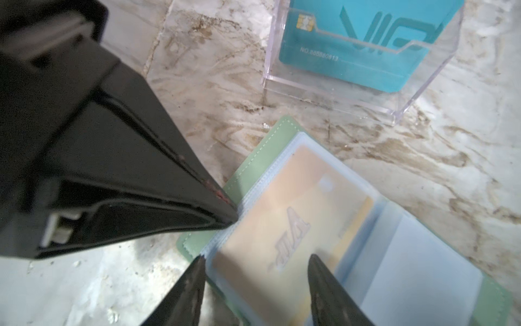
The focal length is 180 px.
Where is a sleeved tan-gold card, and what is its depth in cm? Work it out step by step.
Position in the image: (268, 220)
Endpoints: (247, 304), (343, 174)
Size in the image = √((343 − 247)² + (304 − 174)²) = 162 px
Real size ≈ 8.7 cm
Distance from the camera = focal length × real size ÷ size in the image = 180 × 8.7 ÷ 162 = 9.7 cm
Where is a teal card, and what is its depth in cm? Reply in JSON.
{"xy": [352, 56], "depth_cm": 12.6}
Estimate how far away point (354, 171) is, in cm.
11.7
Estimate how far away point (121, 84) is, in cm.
6.1
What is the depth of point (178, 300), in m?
0.07
